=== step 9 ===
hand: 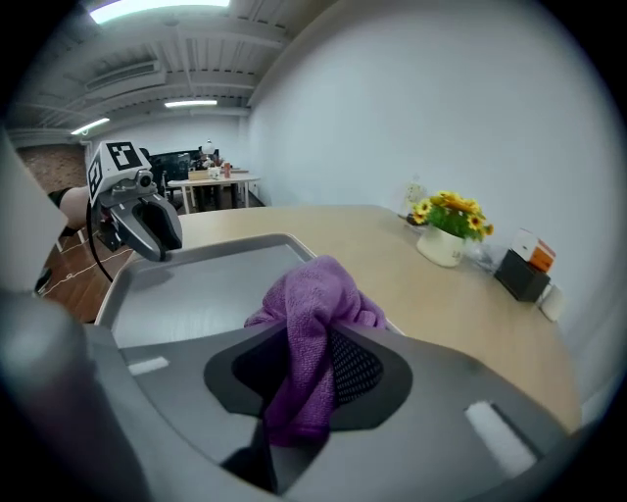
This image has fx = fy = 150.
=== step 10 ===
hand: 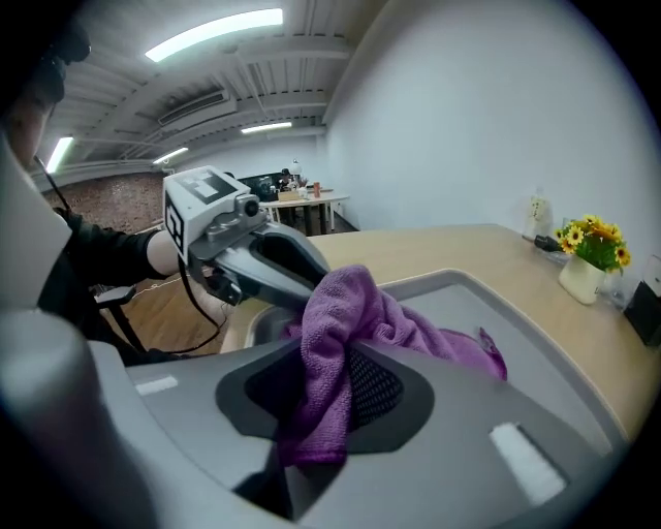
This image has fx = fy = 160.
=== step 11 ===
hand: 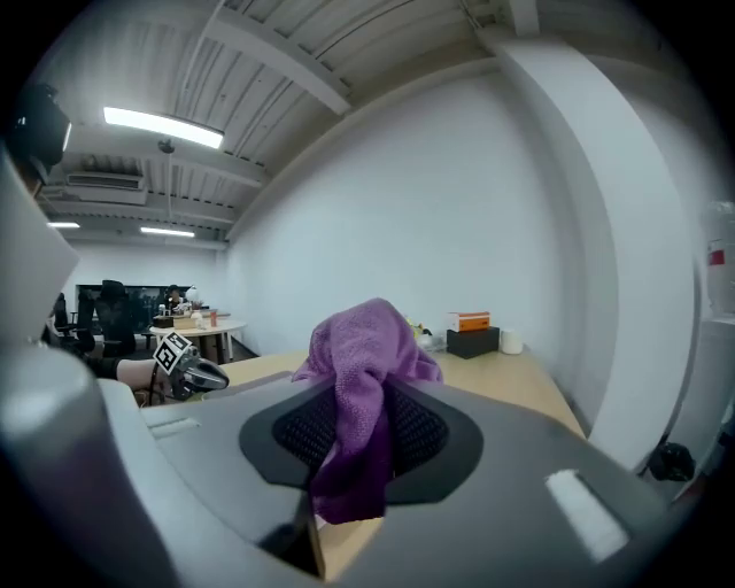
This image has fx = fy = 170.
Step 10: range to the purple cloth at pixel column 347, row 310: 10.2 centimetres.
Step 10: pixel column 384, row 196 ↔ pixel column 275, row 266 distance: 176.7 centimetres.
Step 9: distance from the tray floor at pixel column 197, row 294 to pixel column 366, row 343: 16.8 centimetres.
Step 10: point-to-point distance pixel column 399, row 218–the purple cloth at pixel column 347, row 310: 154.4 centimetres.
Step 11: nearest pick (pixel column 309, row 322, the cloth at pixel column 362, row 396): The cloth at pixel column 362, row 396.
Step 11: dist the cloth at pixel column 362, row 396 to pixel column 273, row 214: 257.1 centimetres.
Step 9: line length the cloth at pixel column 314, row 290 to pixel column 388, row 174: 86.3 centimetres.
